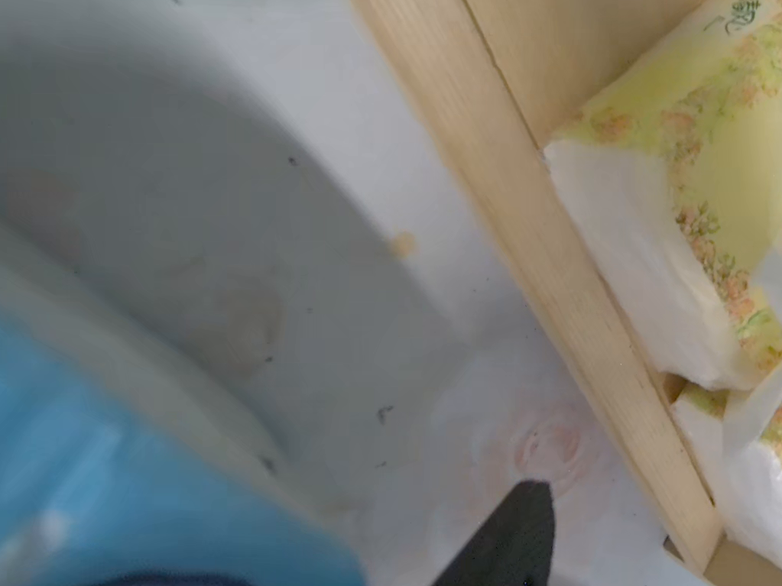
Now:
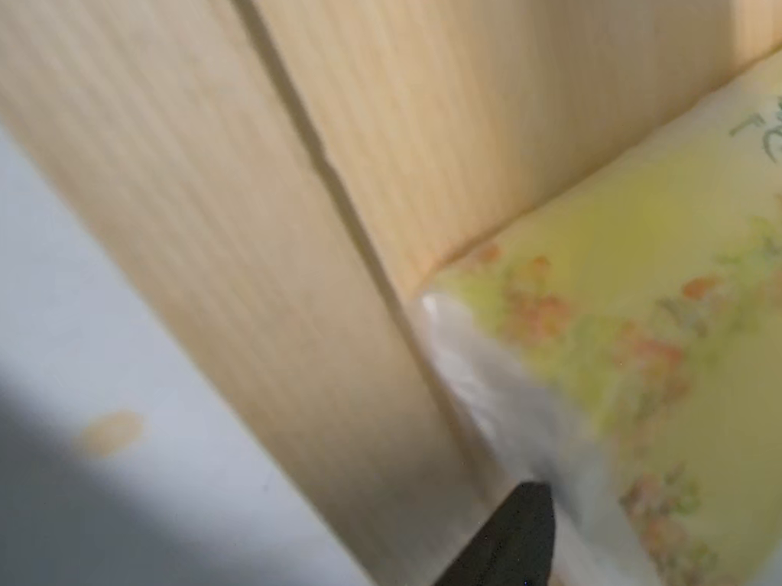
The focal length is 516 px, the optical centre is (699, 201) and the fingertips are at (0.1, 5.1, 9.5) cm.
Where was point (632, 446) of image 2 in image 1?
[677, 180]
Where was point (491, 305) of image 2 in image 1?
[587, 133]
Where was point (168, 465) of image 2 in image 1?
[430, 267]
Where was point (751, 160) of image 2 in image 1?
[718, 37]
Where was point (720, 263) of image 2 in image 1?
[706, 80]
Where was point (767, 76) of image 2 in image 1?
out of view
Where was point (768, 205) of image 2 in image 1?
[729, 52]
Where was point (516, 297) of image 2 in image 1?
[600, 125]
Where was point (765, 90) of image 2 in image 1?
[723, 2]
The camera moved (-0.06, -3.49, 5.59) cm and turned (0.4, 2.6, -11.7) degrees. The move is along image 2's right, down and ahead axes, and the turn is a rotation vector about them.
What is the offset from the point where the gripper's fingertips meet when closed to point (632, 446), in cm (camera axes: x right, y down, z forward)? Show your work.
Match in image 1: (677, 180)
Lens distortion: small
With the camera's turn undone = (677, 180) rotated by (-0.4, -2.6, 11.7) degrees = (658, 177)
Shift in y = 177 - 446 = -269 px
Pixels from centre = 177 - 201 = -24 px
Depth = (focal length * move down - pixels from centre * move ahead) / shift = (516 * (-3.49) - (-24) * 5.59) / (-269) = (-1800.84 - (-134.16)) / (-269) = -1666.68 / (-269) = 6.2 cm
Right of the camera ~ -0.8 cm
Down from the camera ~ 2.7 cm
Offset = (right, down, depth) - fingertips = (-0.8, 2.7, 6.2) - (0.1, 5.1, 9.5) = (-0.9, -2.4, -3.3) cm
Would the fingertips close on that exact spot? no
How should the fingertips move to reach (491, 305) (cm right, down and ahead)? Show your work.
Match in image 1: (587, 133)
Lens distortion: small
With the camera's turn undone = (587, 133) rotated by (-0.4, -2.6, 11.7) degrees = (579, 112)
Shift in y = 112 - 305 = -193 px
Pixels from centre = 112 - 201 = -89 px
Depth = (focal length * move down - pixels from centre * move ahead) / shift = (516 * (-3.49) - (-89) * 5.59) / (-193) = (-1800.84 - (-497.51)) / (-193) = -1303.33 / (-193) = 6.8 cm
Right of the camera = (x - centre x) * depth / focal length = (491 - 699) * 6.8 / 516 = -2.7 cm
Down from the camera = (y - centre y) * depth / focal length = (305 - 201) * 6.8 / 516 = 1.4 cm
Offset = (right, down, depth) - fingertips = (-2.7, 1.4, 6.8) - (0.1, 5.1, 9.5) = (-2.8, -3.7, -2.7) cm
Would the fingertips close on that exact spot? no
